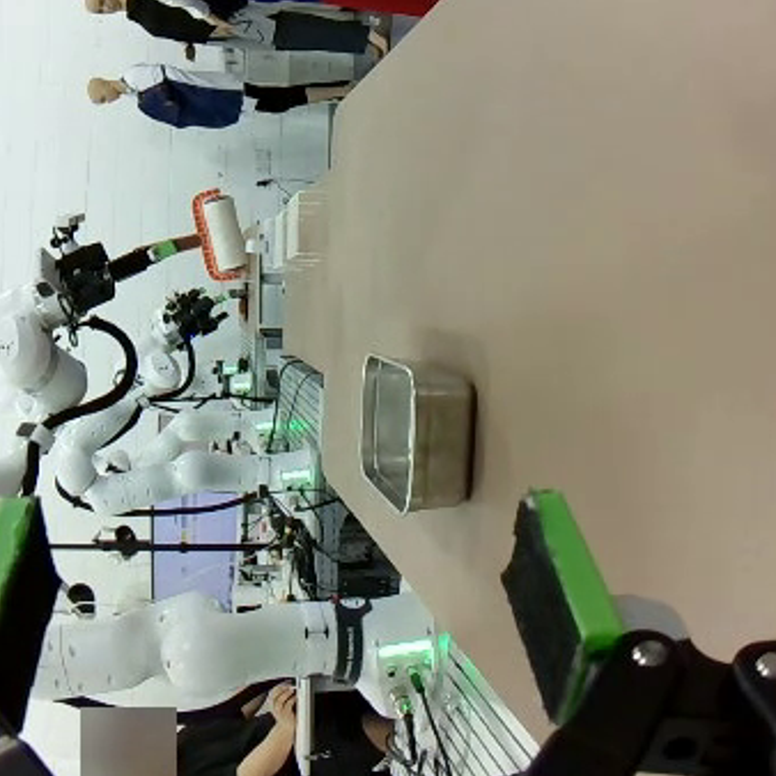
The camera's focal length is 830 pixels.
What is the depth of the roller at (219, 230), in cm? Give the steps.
Physical span ≈ 12.8 cm
Edge pixels: (210, 192), (231, 279)
Apparent span = √((231 − 210)² + (279 − 192)²) = 89 px
Distance = focal length × physical span ÷ apparent span = 830 × 12.8 ÷ 89 = 119.4 cm
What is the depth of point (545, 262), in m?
0.55
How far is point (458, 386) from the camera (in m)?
0.66
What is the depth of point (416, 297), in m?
0.84
